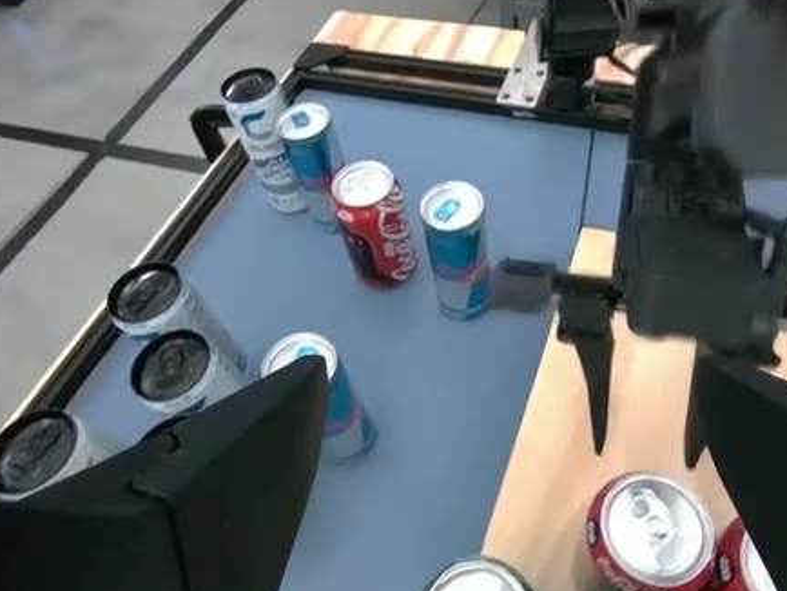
closest to end effector among the blue-topped can at (454,200) and the Coke can at (651,524): the Coke can
the red can at (365,189) depth along approach from the gripper tips: 16.5 inches
alignment offset from the gripper axis to the silver can at (46,446): left by 10.4 inches, then down by 6.6 inches
end effector approach distance the silver can at (46,446): 8.0 inches
the red can at (365,189) offset left or right of the fingertips: left by 3.6 inches
